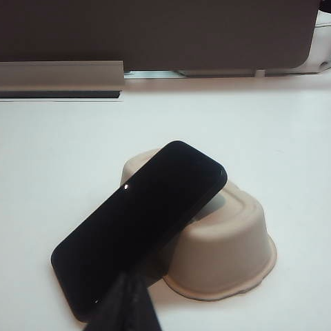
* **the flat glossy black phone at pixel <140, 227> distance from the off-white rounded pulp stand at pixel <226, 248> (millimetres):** 70
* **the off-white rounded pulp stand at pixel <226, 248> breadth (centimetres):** 9.6
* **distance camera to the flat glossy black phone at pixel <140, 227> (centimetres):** 25.2
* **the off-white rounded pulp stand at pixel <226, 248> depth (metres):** 0.247
